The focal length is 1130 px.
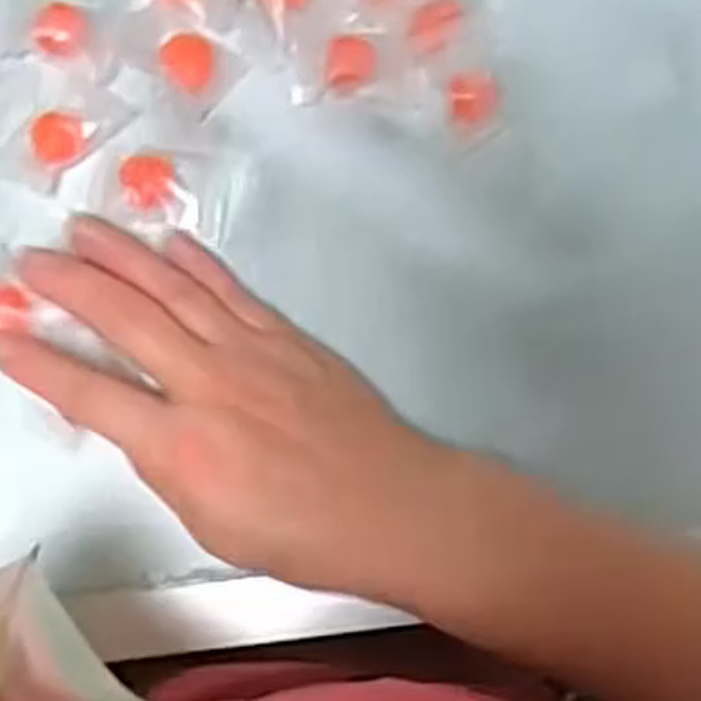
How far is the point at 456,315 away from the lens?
44.9 cm

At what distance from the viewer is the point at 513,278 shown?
1.489 ft

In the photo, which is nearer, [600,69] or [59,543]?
[59,543]

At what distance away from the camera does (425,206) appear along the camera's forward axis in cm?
45.5

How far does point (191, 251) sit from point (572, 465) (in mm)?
168

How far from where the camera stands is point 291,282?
445mm

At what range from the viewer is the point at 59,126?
431 mm

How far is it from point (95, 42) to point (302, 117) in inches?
3.46

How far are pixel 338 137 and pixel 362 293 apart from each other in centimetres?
6.4

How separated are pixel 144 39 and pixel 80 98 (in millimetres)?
36

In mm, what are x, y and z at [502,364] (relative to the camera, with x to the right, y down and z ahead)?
(59, 5, 444)

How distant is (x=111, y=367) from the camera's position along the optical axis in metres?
0.397

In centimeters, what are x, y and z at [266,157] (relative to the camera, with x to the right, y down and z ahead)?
(-3.4, -7.7, 45.1)

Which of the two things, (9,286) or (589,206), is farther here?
(589,206)

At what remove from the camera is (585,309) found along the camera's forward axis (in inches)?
17.89

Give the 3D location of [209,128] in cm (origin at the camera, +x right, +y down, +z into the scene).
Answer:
(-5.6, -8.8, 45.0)

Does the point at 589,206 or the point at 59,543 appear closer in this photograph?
the point at 59,543

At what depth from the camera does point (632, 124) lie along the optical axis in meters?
0.470

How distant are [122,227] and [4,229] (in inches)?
1.82

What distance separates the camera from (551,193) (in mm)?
462

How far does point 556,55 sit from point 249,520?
0.755 feet
